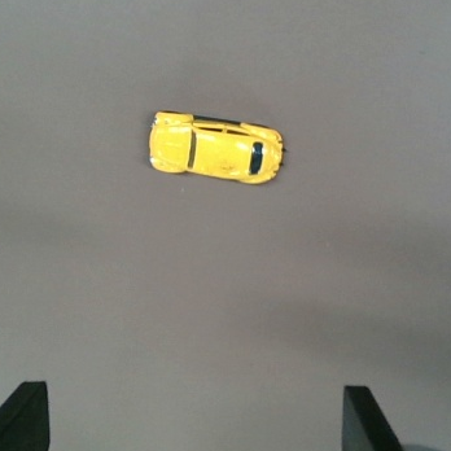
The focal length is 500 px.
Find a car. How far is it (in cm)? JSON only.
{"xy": [214, 148], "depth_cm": 38.4}
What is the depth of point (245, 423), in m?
0.49
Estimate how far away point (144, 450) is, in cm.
50.6
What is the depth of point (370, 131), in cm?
40.3
